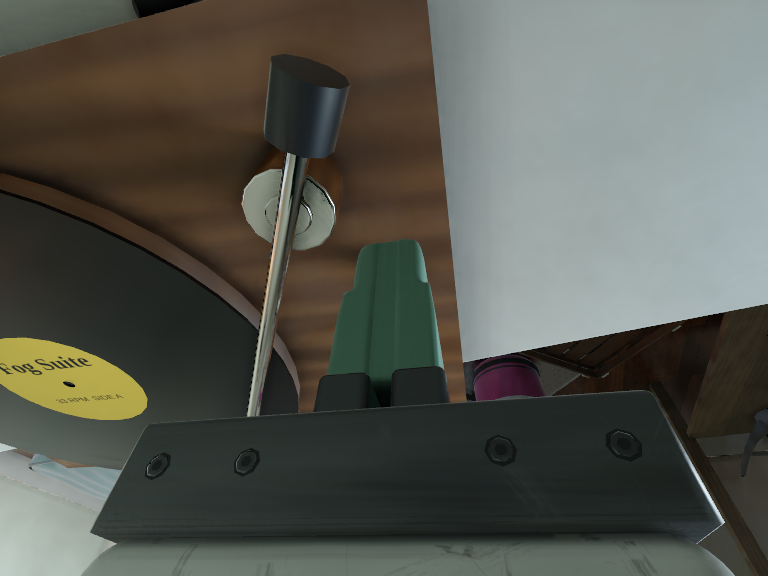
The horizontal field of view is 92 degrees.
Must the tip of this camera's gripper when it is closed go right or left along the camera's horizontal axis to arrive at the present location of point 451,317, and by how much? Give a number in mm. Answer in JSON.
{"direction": "right", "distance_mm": 34}

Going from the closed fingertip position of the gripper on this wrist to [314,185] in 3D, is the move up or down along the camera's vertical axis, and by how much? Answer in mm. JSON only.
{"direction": "up", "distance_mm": 35}

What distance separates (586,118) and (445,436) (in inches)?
7.83

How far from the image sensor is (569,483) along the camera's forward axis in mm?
53

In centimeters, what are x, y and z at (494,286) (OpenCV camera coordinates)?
(8.2, -0.1, 27.6)

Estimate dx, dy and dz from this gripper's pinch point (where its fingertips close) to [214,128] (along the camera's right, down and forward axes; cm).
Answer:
(-7.1, -6.1, 1.3)

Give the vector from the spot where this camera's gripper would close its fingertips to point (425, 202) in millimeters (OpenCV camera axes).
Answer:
(13, -36, 32)

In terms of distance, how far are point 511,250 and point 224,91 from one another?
193 millimetres

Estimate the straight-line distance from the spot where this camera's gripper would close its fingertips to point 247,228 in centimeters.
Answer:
8.7

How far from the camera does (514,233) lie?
244 mm

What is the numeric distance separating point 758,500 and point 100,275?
2.717 meters

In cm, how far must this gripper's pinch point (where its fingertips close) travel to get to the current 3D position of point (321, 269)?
7.2

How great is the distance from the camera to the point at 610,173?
0.700 feet

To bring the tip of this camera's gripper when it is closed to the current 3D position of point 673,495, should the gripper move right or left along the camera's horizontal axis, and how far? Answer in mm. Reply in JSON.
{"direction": "right", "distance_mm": 33}

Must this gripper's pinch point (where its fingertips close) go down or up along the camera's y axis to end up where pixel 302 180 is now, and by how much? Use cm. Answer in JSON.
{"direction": "up", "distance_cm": 3.4}

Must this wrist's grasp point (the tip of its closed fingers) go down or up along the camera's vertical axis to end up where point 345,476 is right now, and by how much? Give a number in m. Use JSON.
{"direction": "down", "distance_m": 0.032}

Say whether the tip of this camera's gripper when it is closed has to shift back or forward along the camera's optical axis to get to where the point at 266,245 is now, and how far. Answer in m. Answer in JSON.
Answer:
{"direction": "forward", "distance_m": 0.051}

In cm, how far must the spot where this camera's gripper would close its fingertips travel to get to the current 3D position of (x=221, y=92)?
9.5

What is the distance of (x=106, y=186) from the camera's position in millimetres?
163

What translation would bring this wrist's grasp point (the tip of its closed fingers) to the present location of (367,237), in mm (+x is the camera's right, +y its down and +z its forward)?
(-13, -23, 46)
